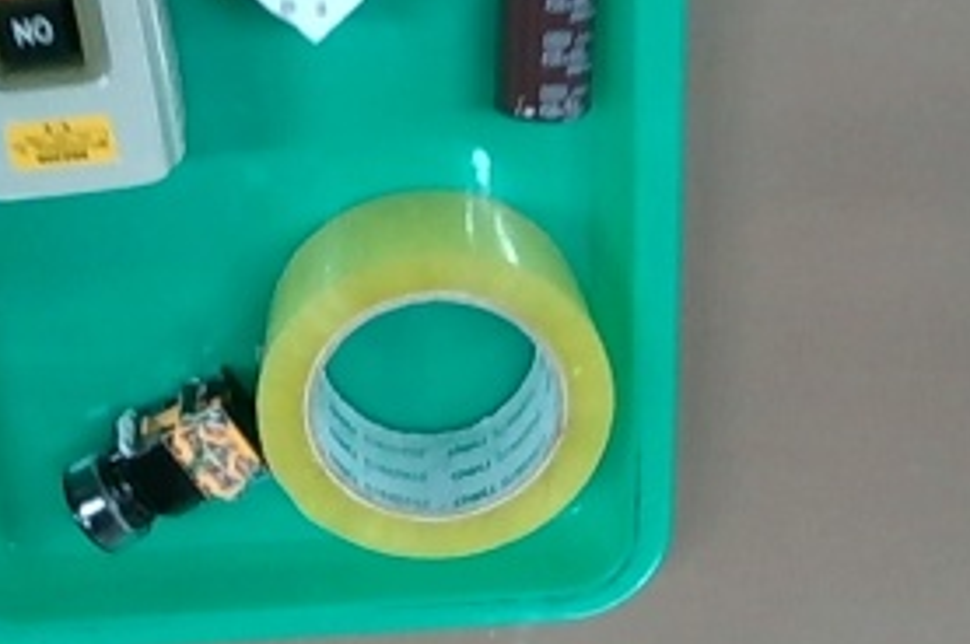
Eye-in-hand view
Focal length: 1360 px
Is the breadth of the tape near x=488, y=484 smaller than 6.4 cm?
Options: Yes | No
No
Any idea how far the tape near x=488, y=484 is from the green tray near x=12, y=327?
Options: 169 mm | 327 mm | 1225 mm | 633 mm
169 mm
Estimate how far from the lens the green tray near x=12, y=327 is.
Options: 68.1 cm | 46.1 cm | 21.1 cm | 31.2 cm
46.1 cm
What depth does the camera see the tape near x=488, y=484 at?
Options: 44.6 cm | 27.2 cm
44.6 cm
